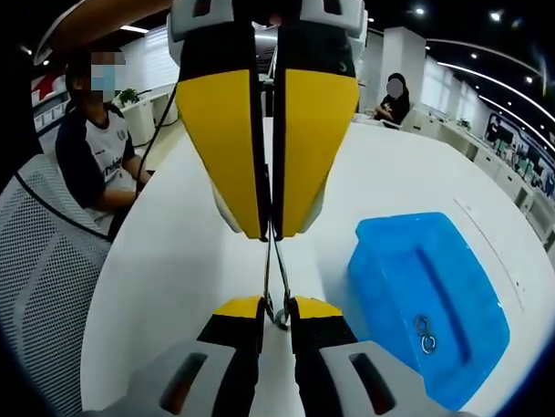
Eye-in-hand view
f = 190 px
[request] Need the farther of the point at (189,237) and the table at (169,289) from the camera. Answer in JSON.
[reply] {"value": "point at (189,237)"}
[request] Give me the depth of the point at (376,99). Give it in inches. Answer in JSON.
[reply] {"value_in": 123.8}
[request] how much behind the point at (310,263) is the point at (391,164)
Give it in inches. Answer in JSON.
[reply] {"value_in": 7.1}
[request] From the camera, how far is the blue container at (387,262)? Give it in inches. Answer in JSON.
[reply] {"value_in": 6.5}
[request] Depth of the point at (356,161) from the viewer? Give it in inches. Answer in JSON.
[reply] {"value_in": 13.6}
[request] How far apart are the table at (169,289) and the point at (189,237) in real space, point to point? Give it in inches. Answer in JSON.
[reply] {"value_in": 2.5}
[request] Would you say the point at (413,81) or the point at (348,227) is farther from the camera? Answer in JSON.
[reply] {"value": "point at (413,81)"}
